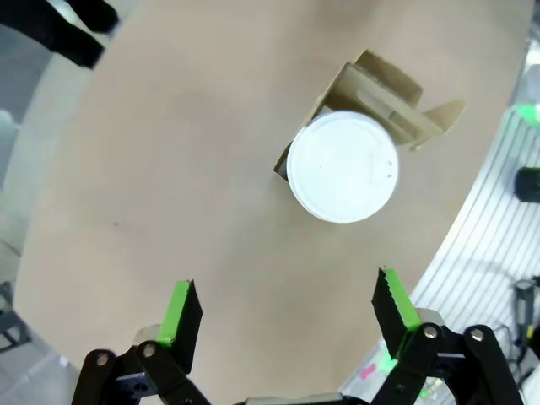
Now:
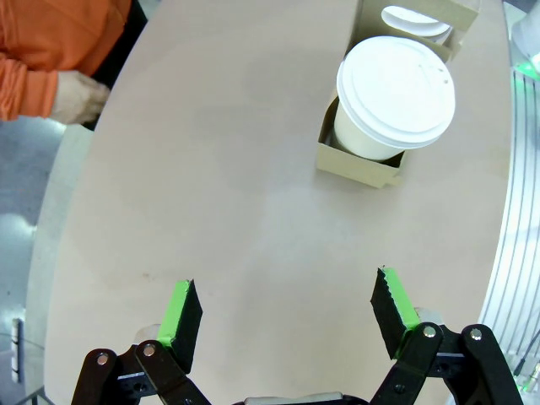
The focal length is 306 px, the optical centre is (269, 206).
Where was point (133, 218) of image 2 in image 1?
[112, 172]
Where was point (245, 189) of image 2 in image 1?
[213, 170]
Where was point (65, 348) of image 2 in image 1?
[38, 271]
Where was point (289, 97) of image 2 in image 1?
[274, 93]
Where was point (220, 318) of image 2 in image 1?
[172, 273]
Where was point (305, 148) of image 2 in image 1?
[274, 146]
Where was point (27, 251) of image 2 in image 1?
[8, 146]
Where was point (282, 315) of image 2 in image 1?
[221, 282]
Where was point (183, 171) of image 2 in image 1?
[162, 140]
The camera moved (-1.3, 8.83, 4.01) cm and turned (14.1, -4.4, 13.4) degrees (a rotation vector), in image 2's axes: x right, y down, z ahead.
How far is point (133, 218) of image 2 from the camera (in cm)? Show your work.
Match in image 1: (112, 172)
Lens distortion: too large to triangulate
Depth by eye ~ 39.1 cm
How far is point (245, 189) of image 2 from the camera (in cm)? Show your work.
Match in image 1: (213, 170)
Lens distortion: small
With the camera's turn undone = (213, 170) rotated by (-14.1, 4.4, -13.4) degrees = (239, 256)
Disparity in y = 256 - 189 = 67 px
Pixels from centre = 256 - 206 = 50 px
Depth = (focal length * move down - pixels from centre * move ahead) / disparity = (306 * 8.83 - 50 * 4.01) / 67 = (2701.98 - 200.5) / 67 = 2501.48 / 67 = 37.3 cm
